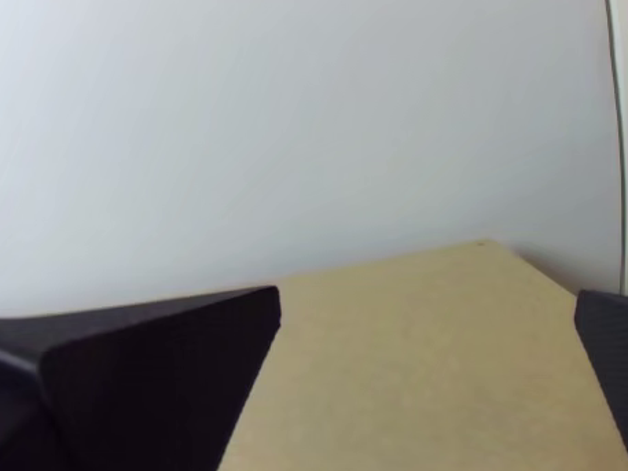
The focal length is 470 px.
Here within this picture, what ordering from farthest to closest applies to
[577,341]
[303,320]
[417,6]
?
1. [417,6]
2. [303,320]
3. [577,341]

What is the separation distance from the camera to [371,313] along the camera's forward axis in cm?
44.3

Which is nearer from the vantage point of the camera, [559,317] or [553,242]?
[559,317]

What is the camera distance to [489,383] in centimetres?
30.0

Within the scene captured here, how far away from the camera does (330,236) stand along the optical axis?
24.02 inches

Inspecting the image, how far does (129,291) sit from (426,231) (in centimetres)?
41.2

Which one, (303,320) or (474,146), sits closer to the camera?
(303,320)

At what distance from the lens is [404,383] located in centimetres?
32.6

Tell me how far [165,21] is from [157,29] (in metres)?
0.014

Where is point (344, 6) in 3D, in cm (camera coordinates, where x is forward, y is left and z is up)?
(53.1, -2.7, 27.9)

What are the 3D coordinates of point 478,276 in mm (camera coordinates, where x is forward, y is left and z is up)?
(464, -167, -45)

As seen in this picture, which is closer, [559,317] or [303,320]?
[559,317]

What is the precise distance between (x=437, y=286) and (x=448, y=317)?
0.070 meters

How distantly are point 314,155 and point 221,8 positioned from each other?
0.217m

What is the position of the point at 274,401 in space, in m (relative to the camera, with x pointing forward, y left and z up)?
(0.337, 0.034, -0.123)

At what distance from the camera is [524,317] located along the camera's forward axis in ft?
1.213

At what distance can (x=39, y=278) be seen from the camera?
0.595 meters

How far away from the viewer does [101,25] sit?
1.677ft

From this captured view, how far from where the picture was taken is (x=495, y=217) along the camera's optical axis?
0.621 metres

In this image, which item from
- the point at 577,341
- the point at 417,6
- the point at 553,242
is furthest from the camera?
the point at 553,242

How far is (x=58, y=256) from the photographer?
1.934 feet

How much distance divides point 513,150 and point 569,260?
20.6cm

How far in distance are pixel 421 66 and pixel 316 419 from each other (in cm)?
44.0
